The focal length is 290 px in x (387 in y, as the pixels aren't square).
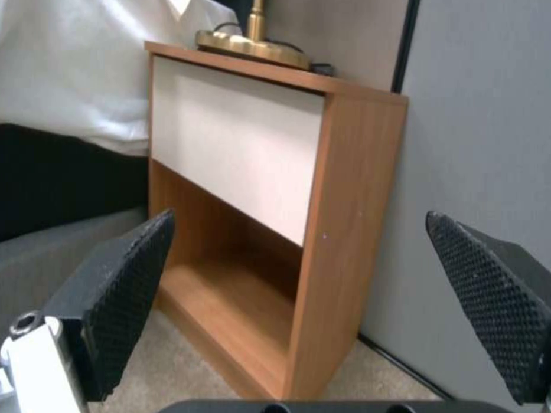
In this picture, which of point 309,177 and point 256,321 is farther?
point 256,321

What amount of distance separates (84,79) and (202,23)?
0.234 meters

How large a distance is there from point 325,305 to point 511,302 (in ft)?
1.209

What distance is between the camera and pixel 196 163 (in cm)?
44.1

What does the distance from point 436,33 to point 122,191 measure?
0.610 m

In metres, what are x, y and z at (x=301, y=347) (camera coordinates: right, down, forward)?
(0.036, 0.148, 0.404)

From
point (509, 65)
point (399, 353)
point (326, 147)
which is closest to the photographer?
point (326, 147)

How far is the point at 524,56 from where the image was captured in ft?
1.394

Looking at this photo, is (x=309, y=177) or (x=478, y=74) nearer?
(x=309, y=177)

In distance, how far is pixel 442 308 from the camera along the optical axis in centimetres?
56.3

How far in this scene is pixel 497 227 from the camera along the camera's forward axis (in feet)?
1.583

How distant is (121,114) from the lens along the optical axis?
0.493 meters

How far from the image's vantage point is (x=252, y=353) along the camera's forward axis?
0.529 m

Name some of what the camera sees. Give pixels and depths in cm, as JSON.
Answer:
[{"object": "wooden nightstand", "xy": [275, 200], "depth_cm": 35.4}]

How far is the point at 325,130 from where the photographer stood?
29.8cm

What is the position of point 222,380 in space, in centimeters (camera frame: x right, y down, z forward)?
(-10.3, 25.2, 55.5)

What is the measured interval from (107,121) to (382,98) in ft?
1.448

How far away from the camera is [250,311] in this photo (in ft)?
2.005
